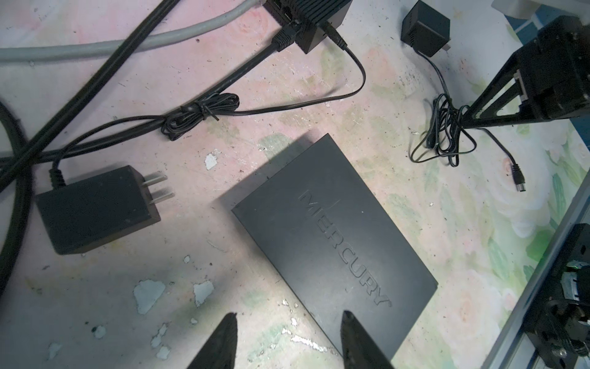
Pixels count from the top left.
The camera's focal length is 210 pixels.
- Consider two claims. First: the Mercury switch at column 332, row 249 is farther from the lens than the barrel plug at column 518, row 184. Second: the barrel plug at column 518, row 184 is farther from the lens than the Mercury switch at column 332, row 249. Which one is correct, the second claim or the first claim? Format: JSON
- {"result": "the second claim"}
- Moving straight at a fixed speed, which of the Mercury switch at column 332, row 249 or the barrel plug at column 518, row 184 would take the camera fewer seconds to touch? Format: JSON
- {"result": "the Mercury switch"}
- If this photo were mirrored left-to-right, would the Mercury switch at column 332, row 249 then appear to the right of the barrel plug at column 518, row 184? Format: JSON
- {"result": "yes"}
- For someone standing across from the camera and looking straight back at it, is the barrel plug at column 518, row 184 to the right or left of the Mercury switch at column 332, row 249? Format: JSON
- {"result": "left"}
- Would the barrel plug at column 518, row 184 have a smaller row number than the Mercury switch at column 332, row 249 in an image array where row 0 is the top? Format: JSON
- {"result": "yes"}
